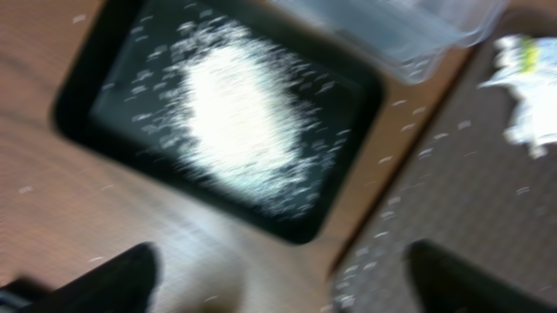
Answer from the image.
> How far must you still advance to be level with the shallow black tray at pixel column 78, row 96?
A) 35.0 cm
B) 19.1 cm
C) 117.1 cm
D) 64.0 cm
B
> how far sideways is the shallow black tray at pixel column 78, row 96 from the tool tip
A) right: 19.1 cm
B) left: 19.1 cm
B
